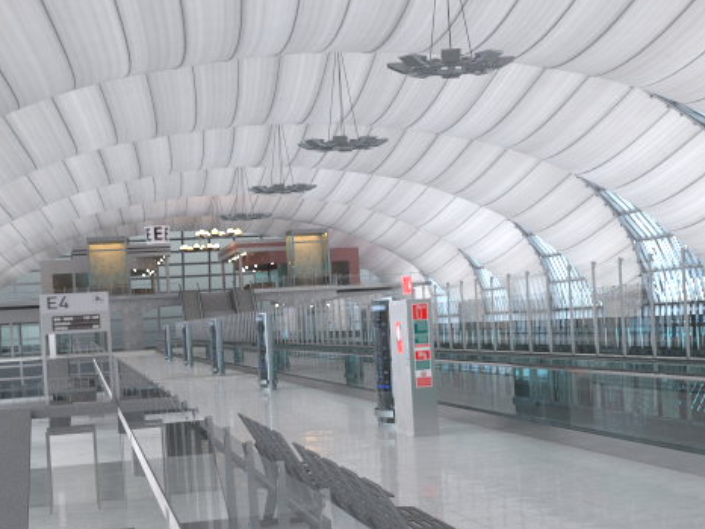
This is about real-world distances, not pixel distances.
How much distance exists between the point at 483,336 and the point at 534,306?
9.75ft

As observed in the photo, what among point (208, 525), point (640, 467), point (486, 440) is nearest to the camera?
point (208, 525)

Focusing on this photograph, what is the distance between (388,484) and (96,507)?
41081mm

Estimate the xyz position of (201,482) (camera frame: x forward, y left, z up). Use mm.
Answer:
(8502, 941, -1377)

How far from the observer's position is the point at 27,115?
200ft

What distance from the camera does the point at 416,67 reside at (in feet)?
136

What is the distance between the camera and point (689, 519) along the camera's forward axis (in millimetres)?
9490

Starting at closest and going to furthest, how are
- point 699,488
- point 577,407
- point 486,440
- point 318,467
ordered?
point 318,467 → point 699,488 → point 577,407 → point 486,440

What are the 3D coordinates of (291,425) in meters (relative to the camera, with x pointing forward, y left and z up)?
(20.98, 0.95, -2.51)

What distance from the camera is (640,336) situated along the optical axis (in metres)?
17.0

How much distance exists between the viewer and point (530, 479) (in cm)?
1234

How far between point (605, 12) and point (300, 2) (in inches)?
433

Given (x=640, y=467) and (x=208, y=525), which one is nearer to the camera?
(x=208, y=525)

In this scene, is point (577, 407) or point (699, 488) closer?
point (699, 488)

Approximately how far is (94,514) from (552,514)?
4175 cm

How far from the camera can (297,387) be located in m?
33.2

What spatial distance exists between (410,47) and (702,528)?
44156 millimetres

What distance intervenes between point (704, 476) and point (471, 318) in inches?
511

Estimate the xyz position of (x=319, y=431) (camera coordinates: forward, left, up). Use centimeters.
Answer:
(1945, 46, -242)

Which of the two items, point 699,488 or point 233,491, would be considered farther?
point 699,488

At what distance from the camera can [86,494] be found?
56.1 meters

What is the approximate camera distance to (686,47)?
49.8m

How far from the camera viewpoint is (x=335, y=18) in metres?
47.8
